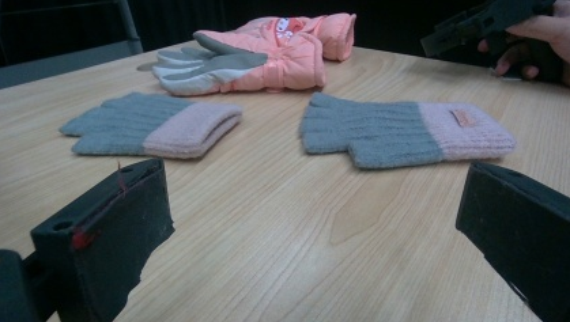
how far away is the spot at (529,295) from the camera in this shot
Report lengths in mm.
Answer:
Somewhere near 67 mm.
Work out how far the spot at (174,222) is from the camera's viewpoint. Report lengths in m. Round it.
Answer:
Estimated at 0.18 m.
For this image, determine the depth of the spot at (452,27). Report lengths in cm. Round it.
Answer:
33 cm.
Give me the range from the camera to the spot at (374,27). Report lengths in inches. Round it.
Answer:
Maybe 22 in.
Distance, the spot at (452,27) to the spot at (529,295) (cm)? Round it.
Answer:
Roughly 34 cm.
